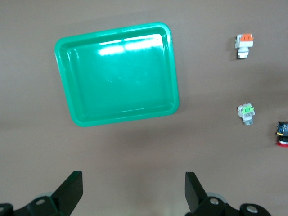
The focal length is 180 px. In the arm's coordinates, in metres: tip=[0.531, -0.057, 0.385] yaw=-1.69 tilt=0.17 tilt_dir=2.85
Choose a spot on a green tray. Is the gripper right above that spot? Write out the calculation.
Green tray: at (117, 74)
Where the gripper would land: (145, 98)
Gap right in the picture ≈ -0.085 m
Gap up in the picture ≈ 0.073 m
Picture right, in the arm's axes = (cos(yaw), sin(yaw)) = (cos(-1.69), sin(-1.69)) = (-0.119, -0.993)
Picture up, in the arm's axes = (-sin(yaw), cos(yaw)) = (0.993, -0.119)
Move = gap right × picture right + gap up × picture up = -0.085 × (-0.119, -0.993) + 0.073 × (0.993, -0.119) = (0.083, 0.076) m
Target = tip + move = (0.531, -0.057) + (0.083, 0.076) = (0.614, 0.019) m
Length of the move = √(0.083² + 0.076²) = 0.113 m
Lined up (within 0.02 m)? 0.113 ≥ 0.02, so no
